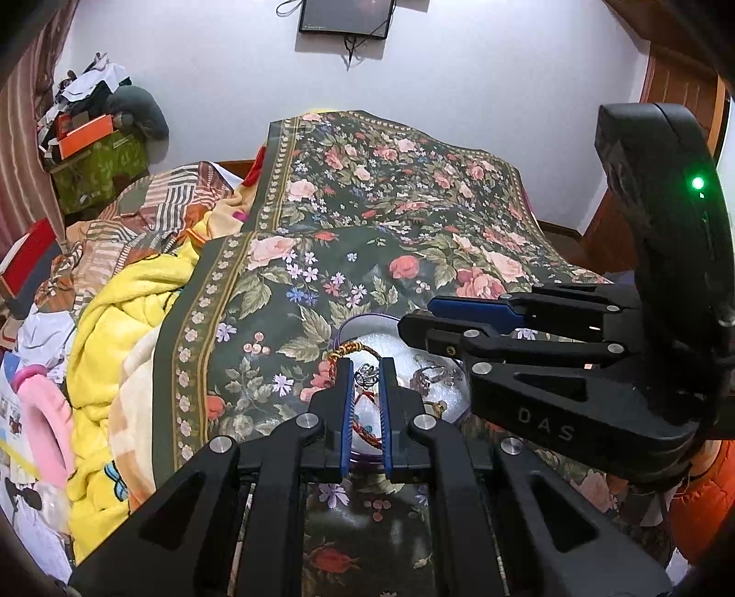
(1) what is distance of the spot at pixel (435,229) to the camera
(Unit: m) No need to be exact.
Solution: About 0.32m from the camera.
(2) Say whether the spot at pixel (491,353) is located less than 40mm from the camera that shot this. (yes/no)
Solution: No
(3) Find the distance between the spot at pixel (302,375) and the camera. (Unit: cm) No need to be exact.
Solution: It's about 18cm away.
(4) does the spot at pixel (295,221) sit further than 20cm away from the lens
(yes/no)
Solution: Yes
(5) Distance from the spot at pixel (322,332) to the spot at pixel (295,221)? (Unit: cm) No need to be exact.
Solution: About 26cm apart.
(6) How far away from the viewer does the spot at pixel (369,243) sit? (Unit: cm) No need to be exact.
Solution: 28cm.
